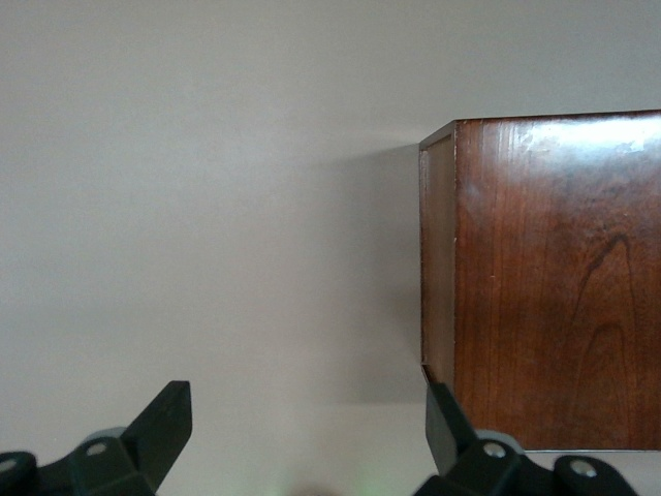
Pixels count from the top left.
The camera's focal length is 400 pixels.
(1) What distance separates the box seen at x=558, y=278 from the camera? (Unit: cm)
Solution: 39.1
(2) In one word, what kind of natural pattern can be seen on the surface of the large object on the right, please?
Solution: Woodgrain
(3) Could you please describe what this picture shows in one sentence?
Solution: A glossy brown wooden box-like object stands against a plain pale background, with the two black fingers of a gripper visible along the bottom edge.
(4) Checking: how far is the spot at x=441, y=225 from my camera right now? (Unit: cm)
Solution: 45.2
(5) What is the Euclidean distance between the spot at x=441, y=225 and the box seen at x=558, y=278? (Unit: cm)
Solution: 12.9
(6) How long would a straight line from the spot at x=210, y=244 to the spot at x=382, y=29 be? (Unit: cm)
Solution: 40.6
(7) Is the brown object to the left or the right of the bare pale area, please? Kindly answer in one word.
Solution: Right
